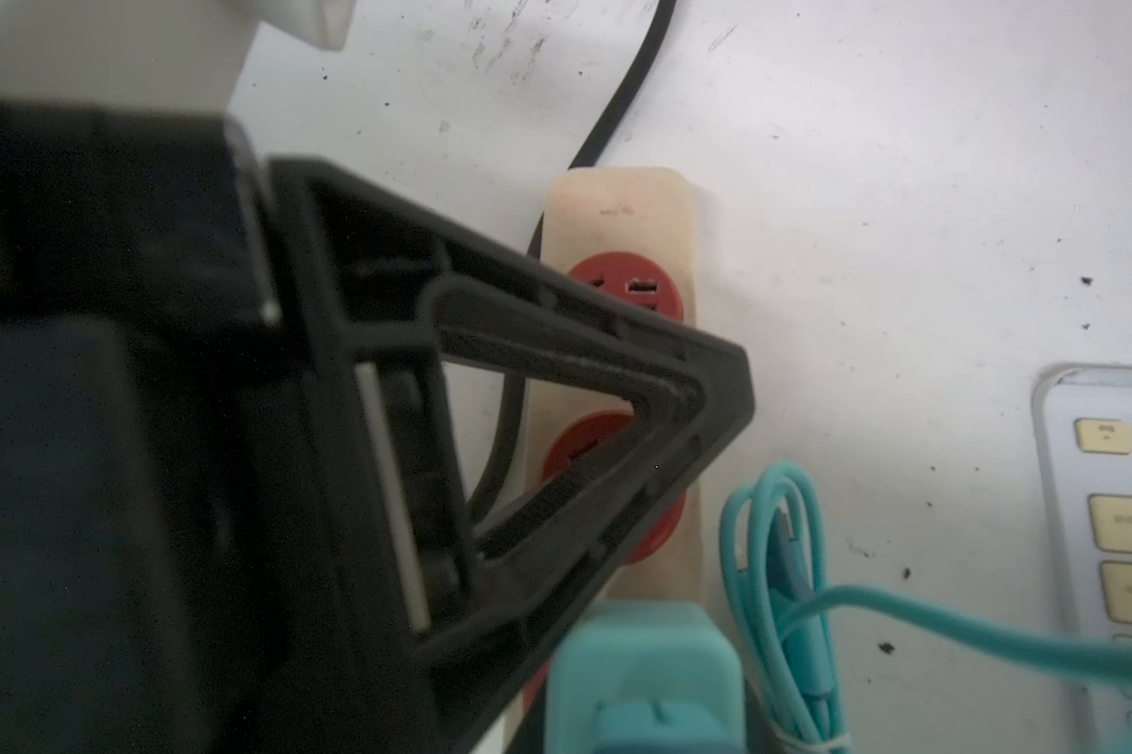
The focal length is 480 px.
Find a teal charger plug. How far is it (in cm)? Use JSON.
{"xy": [645, 735], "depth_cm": 6.2}
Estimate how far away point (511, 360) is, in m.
0.084
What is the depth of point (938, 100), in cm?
18.8
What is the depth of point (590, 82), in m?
0.202
